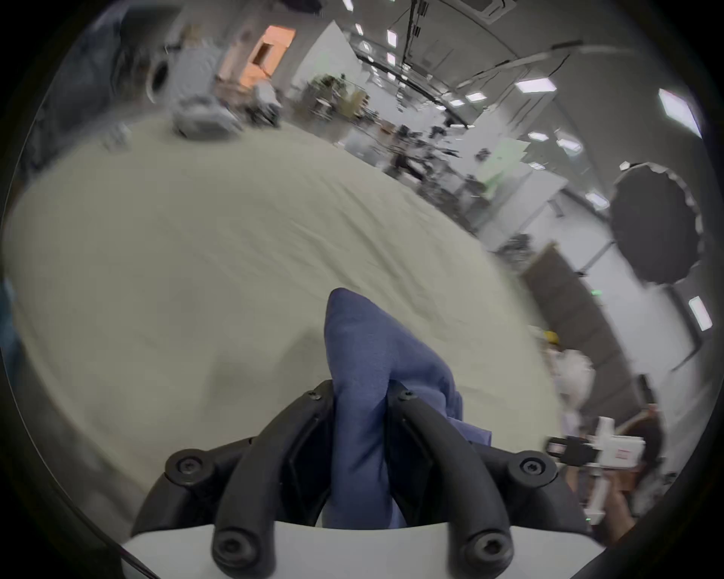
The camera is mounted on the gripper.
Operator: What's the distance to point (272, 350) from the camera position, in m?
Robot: 0.206 m
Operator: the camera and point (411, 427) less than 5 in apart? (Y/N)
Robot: Y
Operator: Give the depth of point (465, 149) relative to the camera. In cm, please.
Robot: 439.7 cm
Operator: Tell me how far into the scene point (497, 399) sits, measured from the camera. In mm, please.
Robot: 320 mm
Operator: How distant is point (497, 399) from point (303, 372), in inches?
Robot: 14.1 in
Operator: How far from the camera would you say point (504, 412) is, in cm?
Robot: 30.6 cm
